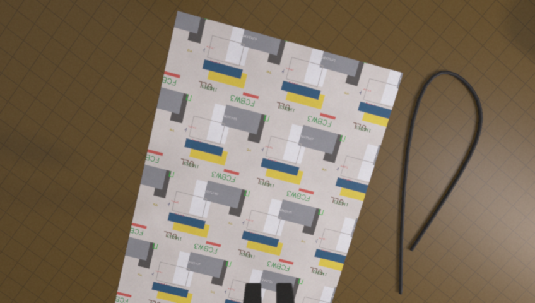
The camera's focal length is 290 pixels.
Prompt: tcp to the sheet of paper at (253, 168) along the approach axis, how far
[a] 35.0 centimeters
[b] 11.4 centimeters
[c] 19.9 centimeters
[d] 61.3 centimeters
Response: [b]

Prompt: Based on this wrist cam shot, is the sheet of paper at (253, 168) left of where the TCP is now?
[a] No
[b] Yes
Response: [b]

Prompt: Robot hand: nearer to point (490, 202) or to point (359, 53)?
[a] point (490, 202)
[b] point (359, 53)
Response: [b]

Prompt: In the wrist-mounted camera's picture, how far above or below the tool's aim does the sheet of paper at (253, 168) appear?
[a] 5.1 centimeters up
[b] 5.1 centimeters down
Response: [a]

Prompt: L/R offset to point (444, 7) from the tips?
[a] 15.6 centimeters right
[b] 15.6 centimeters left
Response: [a]

